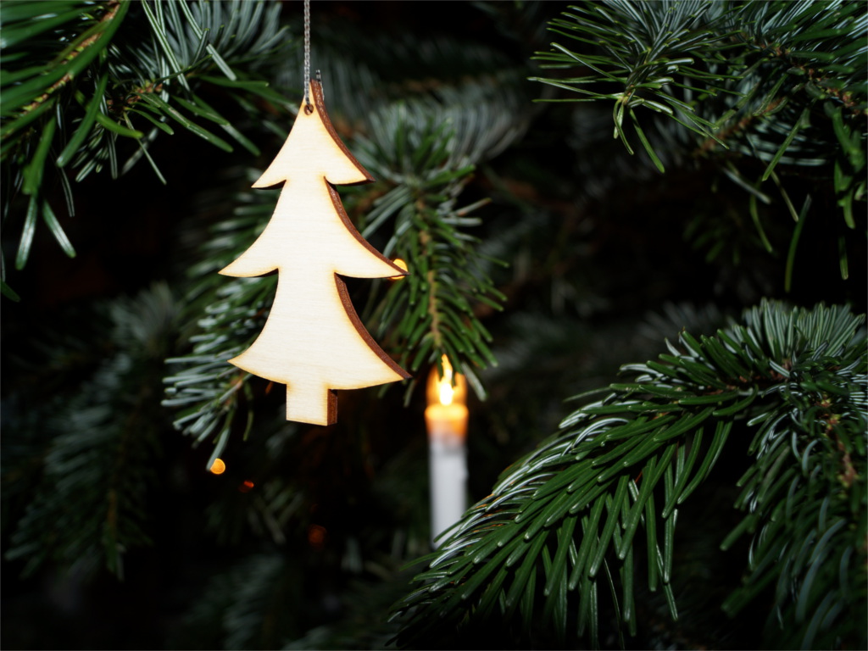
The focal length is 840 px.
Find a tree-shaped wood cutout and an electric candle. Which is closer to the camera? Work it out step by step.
Tree-shaped wood cutout: pixel (311, 273), depth ≈ 22.9 cm
Electric candle: pixel (446, 446), depth ≈ 32.7 cm
Comparison: 22.9 < 32.7
Closer to the camera: tree-shaped wood cutout
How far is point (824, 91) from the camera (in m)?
0.20
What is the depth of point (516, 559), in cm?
20.0
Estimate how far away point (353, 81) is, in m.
0.36
